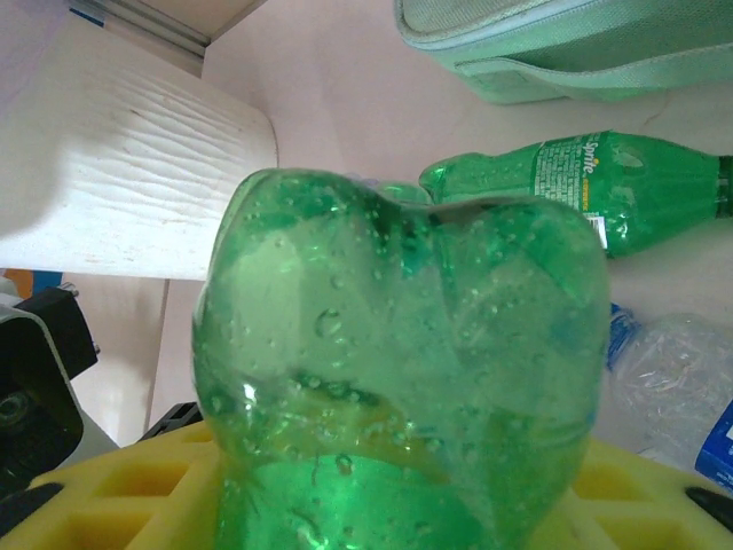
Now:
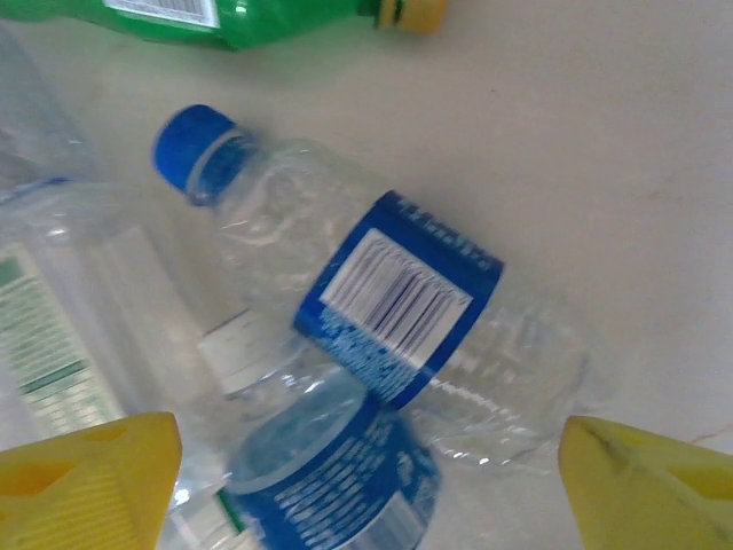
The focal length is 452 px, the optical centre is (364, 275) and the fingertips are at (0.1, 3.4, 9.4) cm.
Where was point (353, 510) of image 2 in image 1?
out of view
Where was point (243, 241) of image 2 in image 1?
[639, 390]
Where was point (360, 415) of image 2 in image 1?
out of view
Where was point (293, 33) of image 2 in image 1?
[659, 241]
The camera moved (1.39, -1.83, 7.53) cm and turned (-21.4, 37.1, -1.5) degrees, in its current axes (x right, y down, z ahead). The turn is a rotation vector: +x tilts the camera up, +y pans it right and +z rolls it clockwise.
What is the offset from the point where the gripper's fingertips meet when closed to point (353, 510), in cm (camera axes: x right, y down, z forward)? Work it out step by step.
In image 1: out of view, so can't triangulate
Depth ≈ 12.6 cm
Right of the camera = (x - centre x) · depth / focal length = (353 - 364) · 12.6 / 452 = -0.3 cm
Down from the camera = (y - centre y) · depth / focal length = (510 - 275) · 12.6 / 452 = 6.6 cm
Offset = (right, down, depth) - fingertips = (-0.3, 6.6, 12.6) - (0.1, 3.4, 9.4) = (-0.4, 3.2, 3.2) cm
Would closing now pinch that exact spot? no
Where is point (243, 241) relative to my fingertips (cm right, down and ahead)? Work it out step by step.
In image 1: (639, 390)
Lens distortion: small
Corrected for the turn = (639, 390) rotated by (21.4, -37.1, 1.5) degrees = (313, 211)
Parallax in x = 313 - 243 = 70 px
Pixels from centre = 313 - 364 = -51 px
Depth = (focal length · move right - pixels from centre · move ahead) / parallax = (452 · 1.39 - (-51) · 7.53) / 70 = (628.28 - (-384.03)) / 70 = 1012.31 / 70 = 14.5 cm
Right of the camera = (x - centre x) · depth / focal length = (243 - 364) · 14.5 / 452 = -3.9 cm
Down from the camera = (y - centre y) · depth / focal length = (241 - 275) · 14.5 / 452 = -1.1 cm
Offset = (right, down, depth) - fingertips = (-3.9, -1.1, 14.5) - (0.1, 3.4, 9.4) = (-4.0, -4.5, 5.1) cm
Would closing now pinch that exact spot? no
